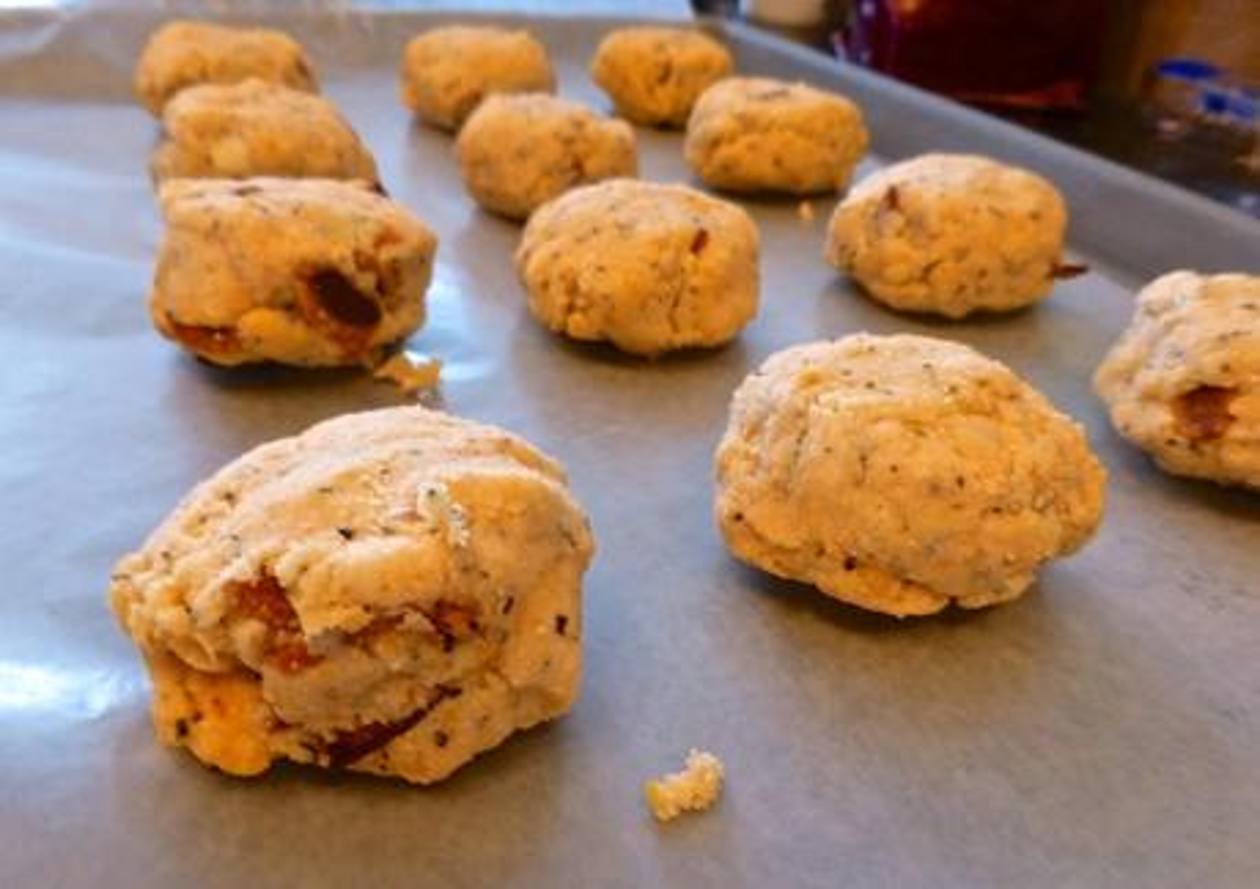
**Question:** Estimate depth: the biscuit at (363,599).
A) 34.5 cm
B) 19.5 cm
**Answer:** B

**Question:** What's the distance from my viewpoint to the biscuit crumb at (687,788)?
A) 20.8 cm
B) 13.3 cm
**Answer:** A

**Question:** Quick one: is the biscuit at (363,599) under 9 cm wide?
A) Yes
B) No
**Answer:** A

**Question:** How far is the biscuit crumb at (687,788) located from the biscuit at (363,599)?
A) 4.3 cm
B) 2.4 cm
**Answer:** A

